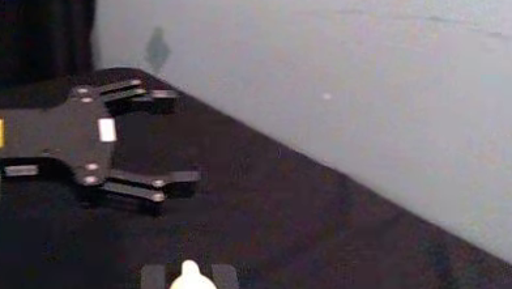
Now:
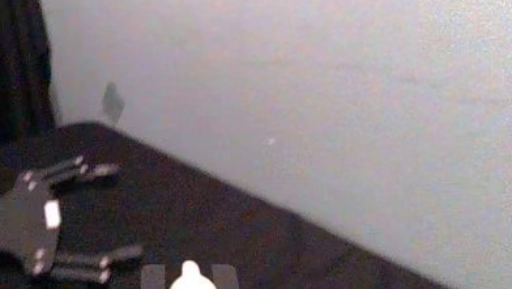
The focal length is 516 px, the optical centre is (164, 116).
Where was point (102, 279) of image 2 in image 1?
[156, 198]
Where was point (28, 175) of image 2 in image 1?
[82, 90]
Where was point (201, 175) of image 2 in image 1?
[245, 128]
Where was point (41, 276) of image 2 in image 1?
[93, 187]
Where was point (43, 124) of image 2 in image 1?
[82, 68]
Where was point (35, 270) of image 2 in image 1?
[88, 180]
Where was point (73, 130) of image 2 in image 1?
[114, 73]
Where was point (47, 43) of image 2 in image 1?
out of view
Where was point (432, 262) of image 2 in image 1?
[492, 234]
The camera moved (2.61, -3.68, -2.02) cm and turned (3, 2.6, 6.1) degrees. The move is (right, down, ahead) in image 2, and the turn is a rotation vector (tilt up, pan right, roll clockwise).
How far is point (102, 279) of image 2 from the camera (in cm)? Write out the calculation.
In image 1: (156, 198)
Lens distortion: small
Corrected for the turn = (156, 198) rotated by (-3, -2.6, -6.1) degrees = (143, 228)
Disparity in y = 228 − 279 = -51 px
Pixels from centre = 228 − 116 = 112 px
Depth = (focal length × move down − pixels from centre × move ahead) / disparity = (516 × (-3.68) − 112 × (-2.02)) / (-51) = (-1898.88 − (-226.24)) / (-51) = -1672.64 / (-51) = 32.8 cm
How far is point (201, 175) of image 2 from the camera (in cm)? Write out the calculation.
In image 1: (245, 128)
Lens distortion: small
Corrected for the turn = (245, 128) rotated by (-3, -2.6, -6.1) degrees = (224, 147)
Disparity in y = 147 − 175 = -28 px
Pixels from centre = 147 − 116 = 31 px
Depth = (focal length × move down − pixels from centre × move ahead) / disparity = (516 × (-3.68) − 31 × (-2.02)) / (-28) = (-1898.88 − (-62.62)) / (-28) = -1836.26 / (-28) = 65.6 cm
